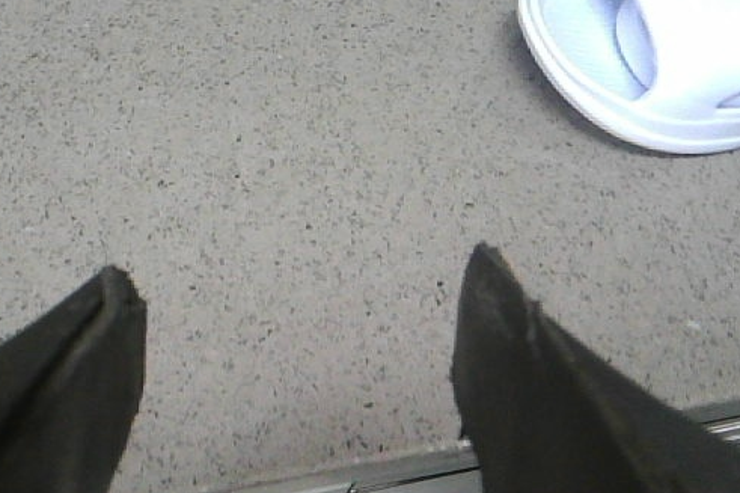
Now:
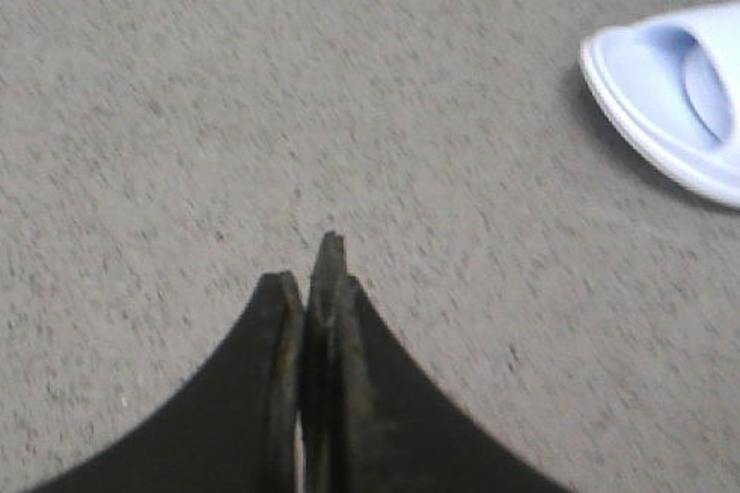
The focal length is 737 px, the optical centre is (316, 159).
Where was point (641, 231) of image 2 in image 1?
[567, 174]
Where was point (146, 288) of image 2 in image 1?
[89, 236]
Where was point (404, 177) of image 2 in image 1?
[344, 123]
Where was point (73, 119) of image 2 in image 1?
[10, 65]
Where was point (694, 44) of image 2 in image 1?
out of view
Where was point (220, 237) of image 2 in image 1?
[163, 184]
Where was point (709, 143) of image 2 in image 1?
[634, 92]
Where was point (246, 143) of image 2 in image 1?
[187, 90]
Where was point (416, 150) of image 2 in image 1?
[356, 95]
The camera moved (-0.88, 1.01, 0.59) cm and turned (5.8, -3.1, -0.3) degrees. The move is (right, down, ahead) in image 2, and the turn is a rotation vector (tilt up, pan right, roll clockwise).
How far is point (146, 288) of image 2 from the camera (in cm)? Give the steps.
Same point in image 1: (89, 236)
Lens distortion: small
With the camera's turn undone = (89, 236) rotated by (-5.8, 3.1, 0.3) degrees = (128, 310)
Parallax in y = 310 - 288 = 22 px
Pixels from centre = 310 - 159 = 151 px
Depth = (focal length * move down - pixels from centre * move ahead) / parallax = (737 * 1.01 - 151 * 0.59) / 22 = (744.37 - 89.09) / 22 = 655.28 / 22 = 29.8 cm
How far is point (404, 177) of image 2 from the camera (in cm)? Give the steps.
Same point in image 1: (344, 123)
Lens distortion: small
With the camera's turn undone = (344, 123) rotated by (-5.8, 3.1, 0.3) degrees = (384, 198)
Parallax in y = 198 - 177 = 21 px
Pixels from centre = 198 - 159 = 39 px
Depth = (focal length * move down - pixels from centre * move ahead) / parallax = (737 * 1.01 - 39 * 0.59) / 21 = (744.37 - 23.01) / 21 = 721.36 / 21 = 34.4 cm
